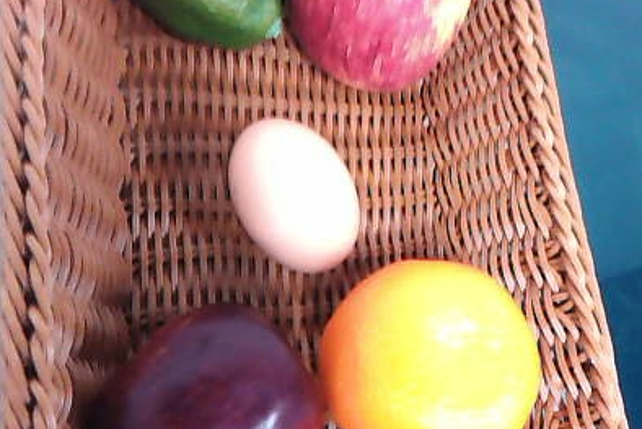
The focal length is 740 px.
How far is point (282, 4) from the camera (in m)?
0.295
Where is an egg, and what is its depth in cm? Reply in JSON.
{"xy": [292, 194], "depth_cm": 26.1}
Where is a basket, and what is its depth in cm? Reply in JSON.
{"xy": [65, 309], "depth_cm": 22.3}
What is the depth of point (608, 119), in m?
0.386
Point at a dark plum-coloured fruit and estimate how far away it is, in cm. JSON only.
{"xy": [206, 405], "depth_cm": 21.0}
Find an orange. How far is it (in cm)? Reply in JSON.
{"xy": [429, 369], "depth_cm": 23.9}
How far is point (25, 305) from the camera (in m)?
0.209
